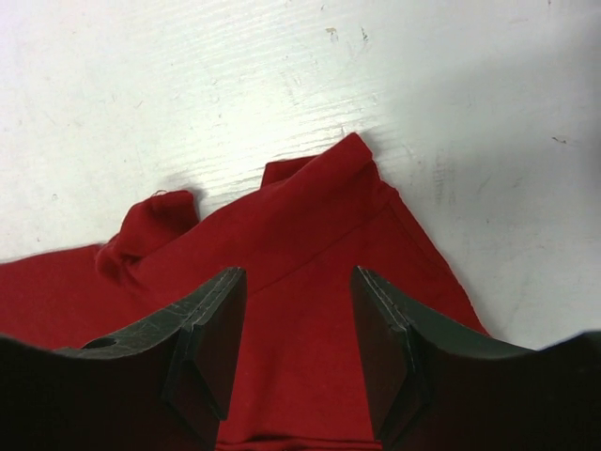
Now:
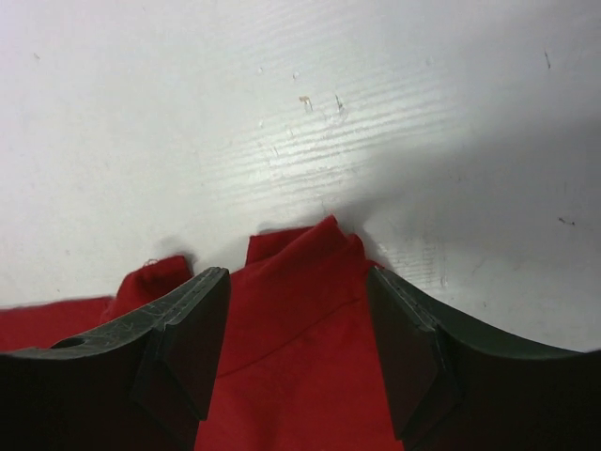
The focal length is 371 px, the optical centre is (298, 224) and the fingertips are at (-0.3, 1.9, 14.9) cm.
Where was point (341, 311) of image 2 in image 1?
[355, 234]
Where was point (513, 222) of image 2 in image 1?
[514, 142]
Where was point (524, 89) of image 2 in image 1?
[529, 22]
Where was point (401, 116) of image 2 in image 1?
[421, 47]
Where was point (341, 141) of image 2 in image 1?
[364, 71]
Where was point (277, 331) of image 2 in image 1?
[291, 256]
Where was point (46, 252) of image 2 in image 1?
[28, 197]
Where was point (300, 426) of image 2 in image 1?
[304, 361]
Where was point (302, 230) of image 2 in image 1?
[319, 159]
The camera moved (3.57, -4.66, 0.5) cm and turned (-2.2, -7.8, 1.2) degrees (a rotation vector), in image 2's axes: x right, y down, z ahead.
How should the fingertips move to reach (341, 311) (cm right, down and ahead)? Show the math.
In image 1: (355, 234)
Lens distortion: small
Without the rotation = (355, 234) rotated by (2.2, 7.8, -1.2) degrees = (408, 218)
Parallax in y = 218 - 311 = -93 px
Pixels from centre = 218 - 224 = -6 px
Depth = (focal length × move down - pixels from centre × move ahead) / parallax = (371 × (-4.66) - (-6) × 0.5) / (-93) = (-1728.86 - (-3)) / (-93) = -1725.86 / (-93) = 18.6 cm
Right of the camera = (x - centre x) × depth / focal length = (341 - 298) × 18.6 / 371 = 2.2 cm
Down from the camera = (y - centre y) × depth / focal length = (311 - 224) × 18.6 / 371 = 4.4 cm
Offset = (right, down, depth) - fingertips = (2.2, 4.4, 18.6) - (-0.3, 1.9, 14.9) = (2.5, 2.5, 3.7) cm
Between the fingers? no
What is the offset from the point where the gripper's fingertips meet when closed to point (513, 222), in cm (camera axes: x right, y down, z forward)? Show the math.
In image 1: (514, 142)
Lens distortion: small
Without the rotation = (514, 142) rotated by (2.2, 7.8, -1.2) degrees = (588, 113)
Parallax in y = 113 - 222 = -109 px
Pixels from centre = 113 - 224 = -111 px
Depth = (focal length × move down - pixels from centre × move ahead) / parallax = (371 × (-4.66) - (-111) × 0.5) / (-109) = (-1728.86 - (-55.5)) / (-109) = -1673.36 / (-109) = 15.4 cm
Right of the camera = (x - centre x) × depth / focal length = (513 - 298) × 15.4 / 371 = 8.9 cm
Down from the camera = (y - centre y) × depth / focal length = (222 - 224) × 15.4 / 371 = -0.1 cm
Offset = (right, down, depth) - fingertips = (8.9, -0.1, 15.4) - (-0.3, 1.9, 14.9) = (9.2, -2.0, 0.5) cm
Between the fingers? no
